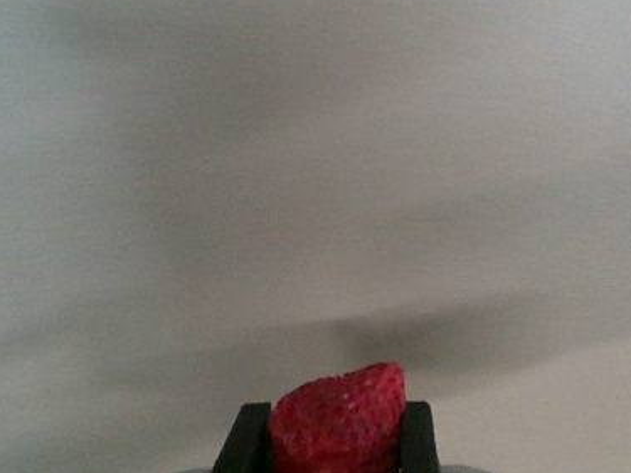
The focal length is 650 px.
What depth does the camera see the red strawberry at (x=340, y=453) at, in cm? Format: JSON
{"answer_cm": 13.3}
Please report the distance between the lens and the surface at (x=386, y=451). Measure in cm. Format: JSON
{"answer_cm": 13.7}
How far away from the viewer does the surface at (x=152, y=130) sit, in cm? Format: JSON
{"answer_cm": 15.5}
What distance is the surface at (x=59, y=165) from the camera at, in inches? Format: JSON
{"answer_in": 6.3}
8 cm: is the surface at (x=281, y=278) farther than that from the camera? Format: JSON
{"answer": true}
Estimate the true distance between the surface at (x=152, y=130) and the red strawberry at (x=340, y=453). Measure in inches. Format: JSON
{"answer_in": 3.3}
